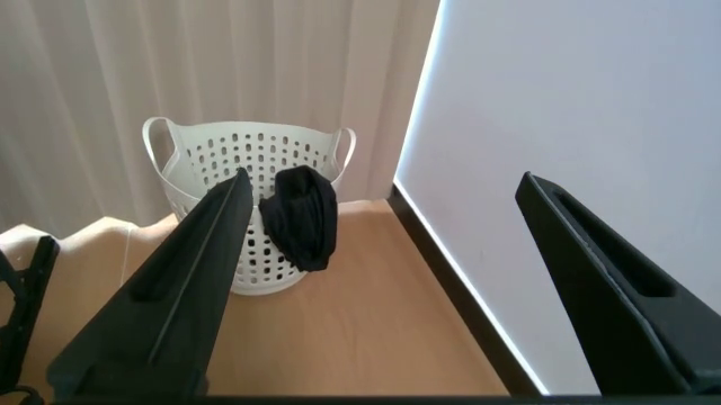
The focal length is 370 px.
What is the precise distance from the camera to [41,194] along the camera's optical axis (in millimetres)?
888

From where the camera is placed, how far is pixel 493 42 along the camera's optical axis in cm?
78.0

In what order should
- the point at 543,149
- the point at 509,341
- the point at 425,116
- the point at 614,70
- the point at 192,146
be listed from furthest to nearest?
the point at 425,116, the point at 192,146, the point at 509,341, the point at 543,149, the point at 614,70

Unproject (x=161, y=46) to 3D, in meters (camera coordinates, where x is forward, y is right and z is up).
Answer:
(0.807, -0.438, 0.347)

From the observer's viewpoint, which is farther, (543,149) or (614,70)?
(543,149)

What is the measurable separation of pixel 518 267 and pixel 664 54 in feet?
1.49

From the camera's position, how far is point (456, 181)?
0.95m

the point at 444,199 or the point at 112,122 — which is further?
the point at 444,199

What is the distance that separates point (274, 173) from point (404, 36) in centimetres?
52.6

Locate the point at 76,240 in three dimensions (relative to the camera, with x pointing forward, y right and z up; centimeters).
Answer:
(100.0, -77.9, -10.3)

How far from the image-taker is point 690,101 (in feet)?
1.56

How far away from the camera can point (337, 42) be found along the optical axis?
2.971 ft

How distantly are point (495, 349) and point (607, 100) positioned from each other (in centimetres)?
59.6

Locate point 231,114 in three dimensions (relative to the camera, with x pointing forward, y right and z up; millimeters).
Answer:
(974, -339, 236)

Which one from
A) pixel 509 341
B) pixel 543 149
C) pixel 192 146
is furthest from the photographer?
pixel 192 146

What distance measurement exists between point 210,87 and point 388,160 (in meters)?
0.56

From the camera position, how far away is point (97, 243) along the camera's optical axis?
1.01m

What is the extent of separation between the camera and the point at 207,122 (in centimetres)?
94.6

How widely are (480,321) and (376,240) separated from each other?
39.6cm

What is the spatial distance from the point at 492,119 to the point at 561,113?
0.566ft

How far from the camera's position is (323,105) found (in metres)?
1.01

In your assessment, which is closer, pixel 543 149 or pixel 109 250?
pixel 543 149

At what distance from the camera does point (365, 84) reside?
1.00 meters
